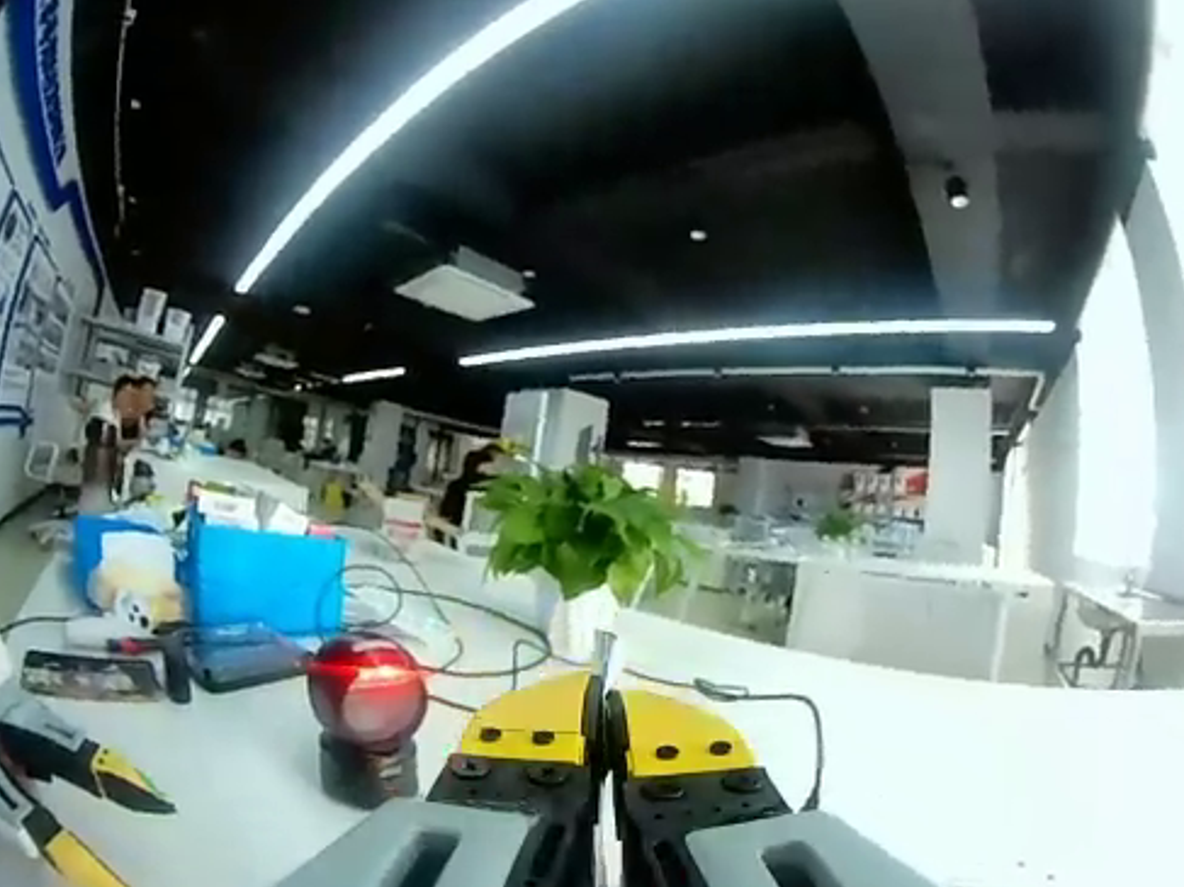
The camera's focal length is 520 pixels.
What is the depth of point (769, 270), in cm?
337.7
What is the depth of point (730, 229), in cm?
301.3
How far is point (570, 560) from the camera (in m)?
0.77
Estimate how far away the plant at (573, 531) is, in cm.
81.4
